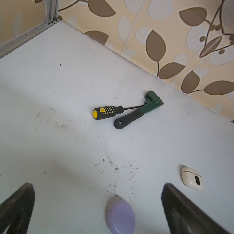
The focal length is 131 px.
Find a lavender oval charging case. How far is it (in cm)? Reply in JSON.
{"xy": [120, 215], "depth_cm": 21.2}
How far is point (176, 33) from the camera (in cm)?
48.0
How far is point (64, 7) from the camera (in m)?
0.525
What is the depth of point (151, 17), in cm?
47.0
